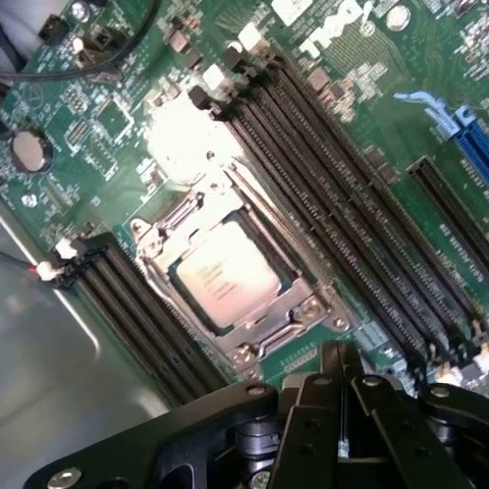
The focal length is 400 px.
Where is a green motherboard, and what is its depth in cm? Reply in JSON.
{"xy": [111, 121], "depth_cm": 19.0}
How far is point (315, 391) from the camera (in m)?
0.11
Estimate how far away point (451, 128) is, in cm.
13.6
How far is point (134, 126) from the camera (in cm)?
18.7
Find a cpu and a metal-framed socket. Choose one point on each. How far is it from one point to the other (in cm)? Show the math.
Cpu: pixel (221, 276), depth ≈ 18.5 cm
Metal-framed socket: pixel (285, 327), depth ≈ 18.4 cm
Offset across the image ≈ 3.8 cm
Depth offset = 18.5 - 18.4 = 0.1 cm
Total distance = √(offset across the image² + depth offset²) = √(3.8² + 0.1²) = 3.8 cm
